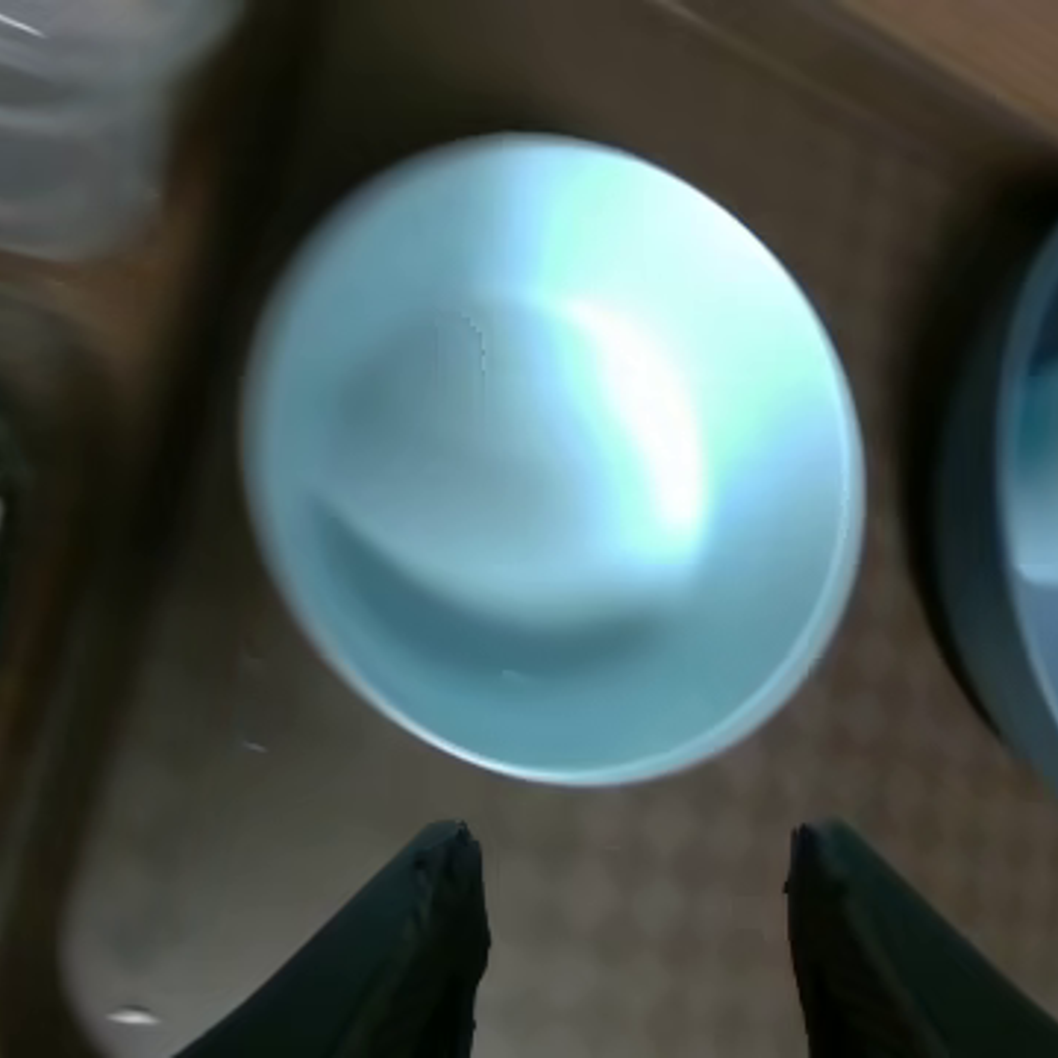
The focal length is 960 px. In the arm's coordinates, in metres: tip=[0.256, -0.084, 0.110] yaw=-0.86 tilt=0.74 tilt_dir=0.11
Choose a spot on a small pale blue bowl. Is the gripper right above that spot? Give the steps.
Small pale blue bowl: pixel (551, 439)
Where the gripper would land: (365, 757)
Gap right in the picture ≈ 0.039 m
Gap up in the picture ≈ 0.072 m
Picture right, in the arm's axes = (cos(yaw), sin(yaw)) = (cos(-0.86), sin(-0.86)) = (0.652, -0.758)
Picture up, in the arm's axes = (-sin(yaw), cos(yaw)) = (0.758, 0.652)
Move = gap right × picture right + gap up × picture up = 0.039 × (0.652, -0.758) + 0.072 × (0.758, 0.652) = (0.080, 0.017) m
Goal = tip + move = (0.256, -0.084) + (0.080, 0.017) = (0.336, -0.067) m
Length of the move = √(0.080² + 0.017²) = 0.082 m
Lined up (within 0.02 m)? 0.082 ≥ 0.02, so no
